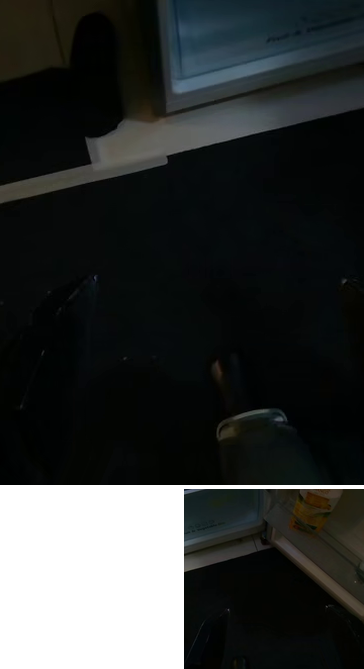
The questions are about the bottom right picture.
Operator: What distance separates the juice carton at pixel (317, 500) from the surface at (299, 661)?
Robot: 543 mm.
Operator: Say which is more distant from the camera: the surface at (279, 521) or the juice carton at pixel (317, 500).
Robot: The surface at (279, 521).
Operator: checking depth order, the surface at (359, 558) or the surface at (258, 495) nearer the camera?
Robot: The surface at (359, 558).
